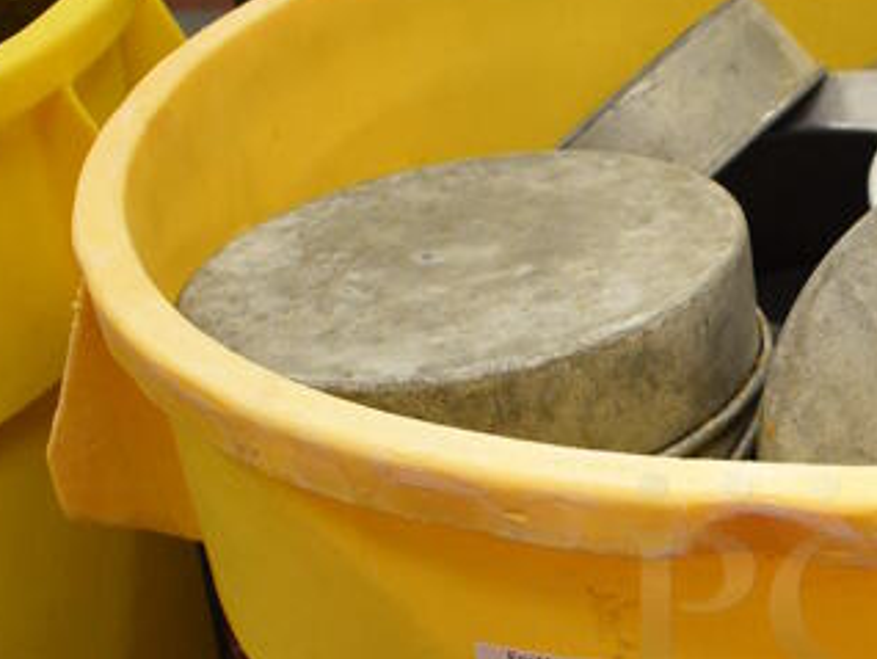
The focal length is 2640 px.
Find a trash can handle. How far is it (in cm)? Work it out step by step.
Position in the image: (114, 442)
Edge pixels: (75, 299), (147, 528)
Size in the image = sqrt((147 - 75)**2 + (528 - 299)**2) = 240 px
Real size ~ 9.5 cm
Distance = focal length * real size / size in the image = 2640 * 9.5 / 240 = 104.5 cm
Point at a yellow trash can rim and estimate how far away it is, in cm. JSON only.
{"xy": [837, 500], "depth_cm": 82.4}
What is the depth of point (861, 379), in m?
1.033
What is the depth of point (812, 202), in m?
1.411
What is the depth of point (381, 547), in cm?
89.6
